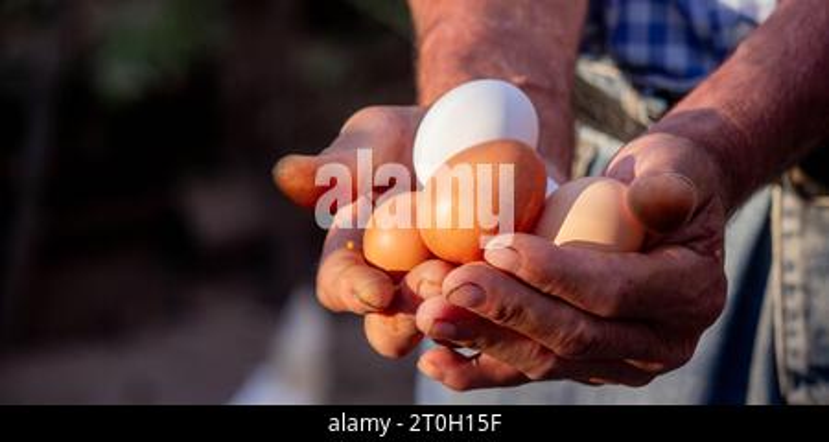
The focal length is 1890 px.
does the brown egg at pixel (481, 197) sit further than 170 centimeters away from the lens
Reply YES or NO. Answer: NO.
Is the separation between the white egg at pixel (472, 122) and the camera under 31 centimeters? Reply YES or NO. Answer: NO.
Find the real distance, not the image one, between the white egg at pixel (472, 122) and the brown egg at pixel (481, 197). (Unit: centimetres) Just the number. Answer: 6.1
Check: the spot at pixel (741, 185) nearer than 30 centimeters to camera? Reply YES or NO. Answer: NO.
